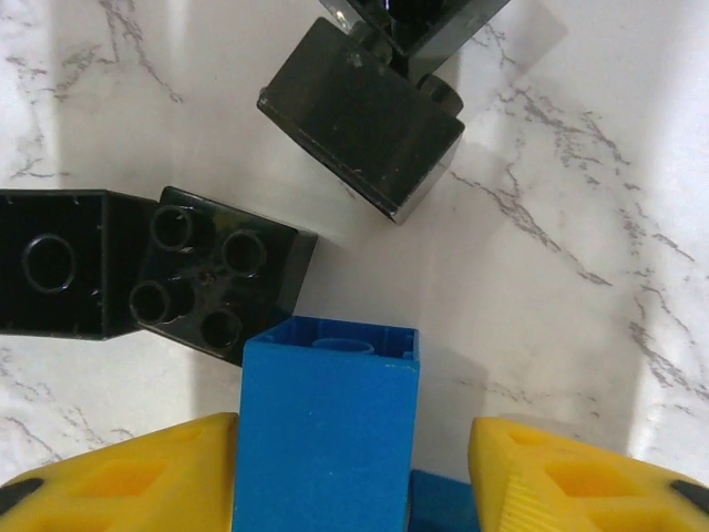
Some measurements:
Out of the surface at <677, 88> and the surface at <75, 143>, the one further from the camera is the surface at <75, 143>.
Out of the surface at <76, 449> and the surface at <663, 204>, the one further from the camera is the surface at <76, 449>.
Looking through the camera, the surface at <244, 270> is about 8.7cm away.
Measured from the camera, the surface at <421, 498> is 10.0cm away.
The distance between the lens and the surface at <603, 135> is 9.7cm.
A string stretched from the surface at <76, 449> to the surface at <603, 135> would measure 15.7cm.
